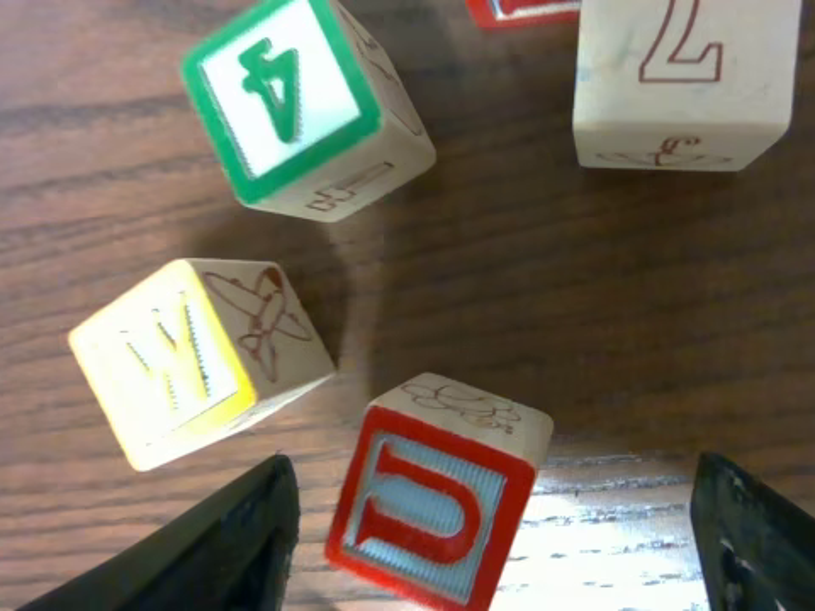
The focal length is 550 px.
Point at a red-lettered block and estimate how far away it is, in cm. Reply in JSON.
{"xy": [452, 443], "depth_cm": 8.9}
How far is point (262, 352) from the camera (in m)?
0.104
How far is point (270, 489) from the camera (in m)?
0.084
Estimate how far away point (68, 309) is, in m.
0.140
